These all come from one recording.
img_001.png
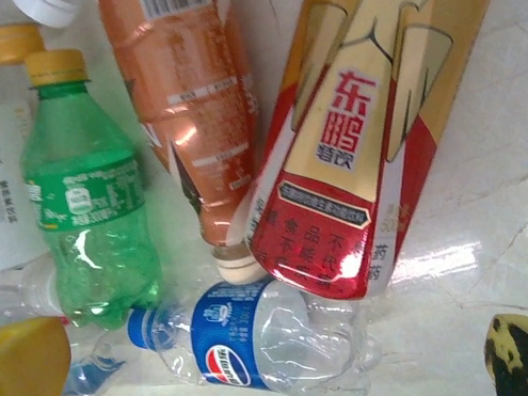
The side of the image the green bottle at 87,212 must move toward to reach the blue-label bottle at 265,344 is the right.
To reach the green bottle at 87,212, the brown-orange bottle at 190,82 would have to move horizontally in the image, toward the left.
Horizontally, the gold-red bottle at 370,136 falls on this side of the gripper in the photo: right
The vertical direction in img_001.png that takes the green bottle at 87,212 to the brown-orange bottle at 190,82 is up.
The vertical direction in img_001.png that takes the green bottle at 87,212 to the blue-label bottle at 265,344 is down.
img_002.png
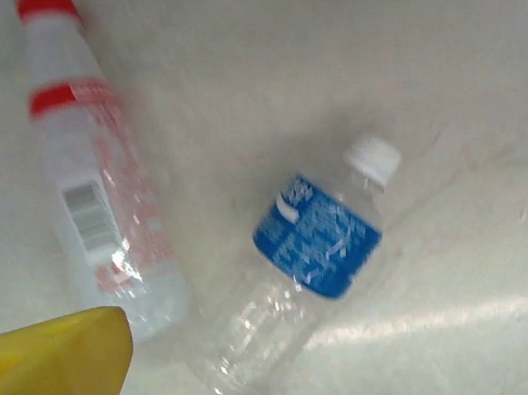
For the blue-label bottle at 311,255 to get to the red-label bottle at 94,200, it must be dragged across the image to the left.
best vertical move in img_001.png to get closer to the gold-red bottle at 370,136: up
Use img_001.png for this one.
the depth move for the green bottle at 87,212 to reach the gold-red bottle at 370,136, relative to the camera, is closer
